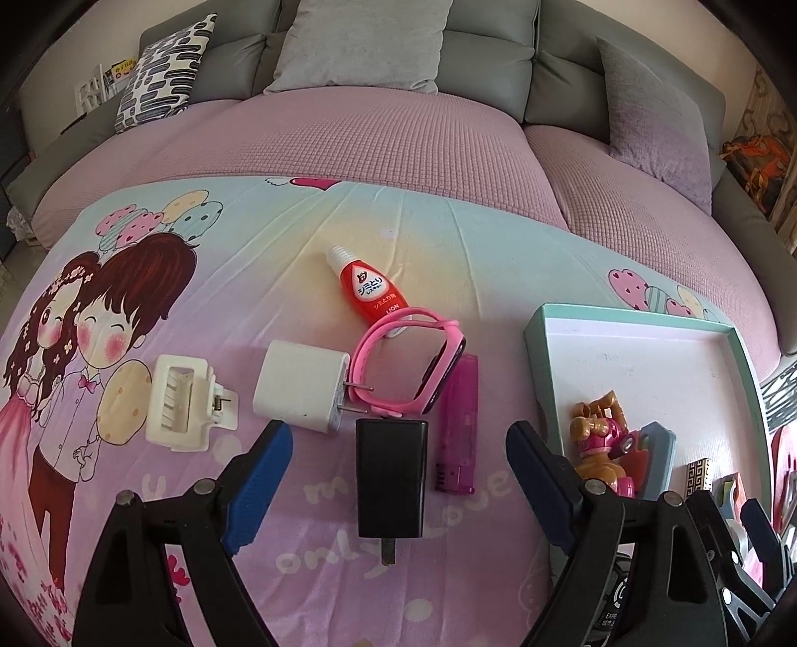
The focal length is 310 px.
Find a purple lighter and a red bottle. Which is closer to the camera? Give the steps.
Purple lighter: pixel (459, 422), depth ≈ 15.5 cm
Red bottle: pixel (368, 285), depth ≈ 18.3 cm
Compare the depths: 15.5 < 18.3
Closer: purple lighter
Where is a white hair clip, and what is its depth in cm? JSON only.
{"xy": [184, 403], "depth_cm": 13.6}
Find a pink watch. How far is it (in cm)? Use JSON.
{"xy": [408, 360], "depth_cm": 18.0}
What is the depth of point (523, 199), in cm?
31.7
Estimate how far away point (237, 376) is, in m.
0.164
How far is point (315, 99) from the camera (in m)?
0.431
